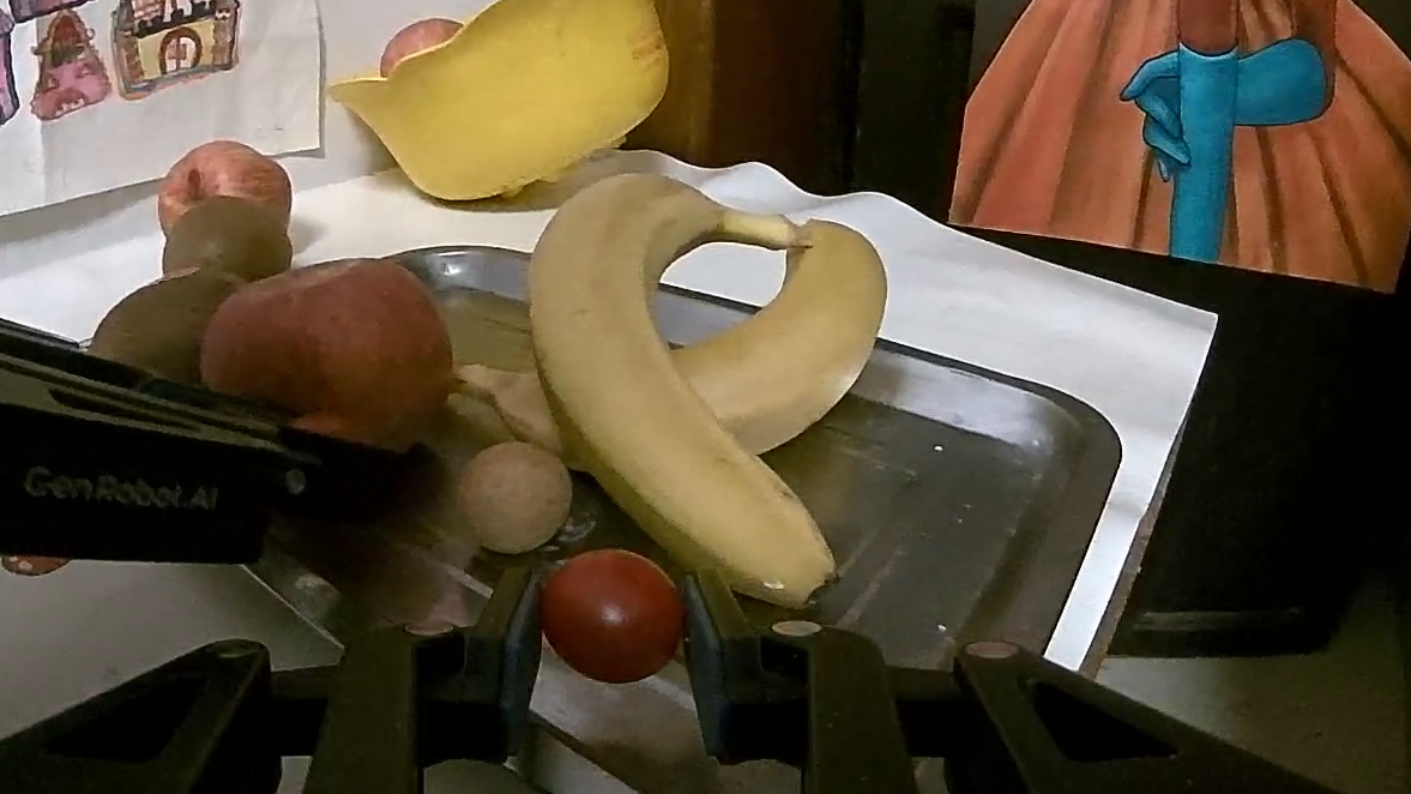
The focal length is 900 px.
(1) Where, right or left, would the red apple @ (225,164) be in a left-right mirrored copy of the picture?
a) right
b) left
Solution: a
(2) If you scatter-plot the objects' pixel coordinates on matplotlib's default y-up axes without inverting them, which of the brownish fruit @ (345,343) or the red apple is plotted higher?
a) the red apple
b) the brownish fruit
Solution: b
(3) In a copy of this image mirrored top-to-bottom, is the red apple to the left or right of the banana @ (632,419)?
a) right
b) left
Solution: b
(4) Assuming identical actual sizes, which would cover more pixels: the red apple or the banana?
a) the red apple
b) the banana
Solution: b
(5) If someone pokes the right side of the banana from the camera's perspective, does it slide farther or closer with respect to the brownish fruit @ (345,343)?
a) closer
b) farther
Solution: a
